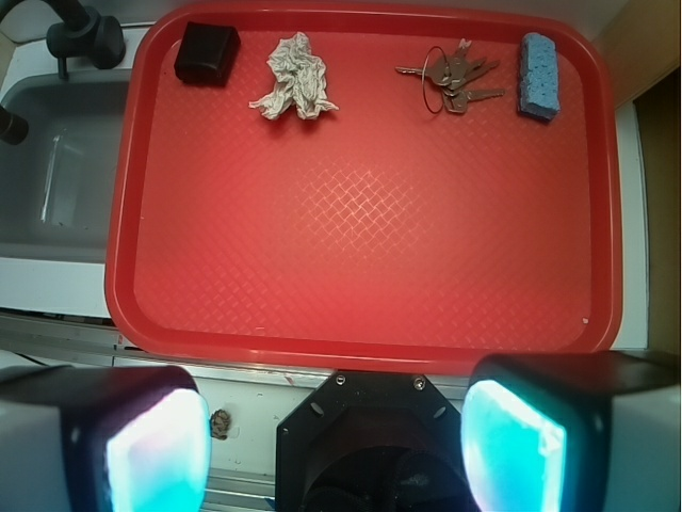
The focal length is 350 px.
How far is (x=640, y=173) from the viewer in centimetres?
29.2

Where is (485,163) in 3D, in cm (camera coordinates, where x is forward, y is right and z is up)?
(29.2, 13.6, 8.2)

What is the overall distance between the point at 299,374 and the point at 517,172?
0.25m

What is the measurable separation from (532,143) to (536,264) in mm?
104

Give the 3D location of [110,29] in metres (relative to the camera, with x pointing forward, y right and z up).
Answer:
(0.302, -0.199, 0.215)

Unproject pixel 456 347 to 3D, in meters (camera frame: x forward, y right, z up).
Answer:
(0.277, 0.105, -0.068)

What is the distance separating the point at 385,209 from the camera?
290 millimetres

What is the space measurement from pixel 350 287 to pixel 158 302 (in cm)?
15.9

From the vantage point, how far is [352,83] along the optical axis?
302 millimetres

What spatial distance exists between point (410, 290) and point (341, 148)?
0.13 m

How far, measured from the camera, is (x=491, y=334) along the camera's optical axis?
27.7 centimetres

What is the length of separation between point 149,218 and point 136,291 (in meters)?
0.06

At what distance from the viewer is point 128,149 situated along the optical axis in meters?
0.29

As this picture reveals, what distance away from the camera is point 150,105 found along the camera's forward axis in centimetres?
30.5

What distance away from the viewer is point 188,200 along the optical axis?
0.30 meters

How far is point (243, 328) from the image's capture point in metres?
0.28

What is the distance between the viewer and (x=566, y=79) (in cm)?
29.5

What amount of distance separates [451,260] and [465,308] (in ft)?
0.13
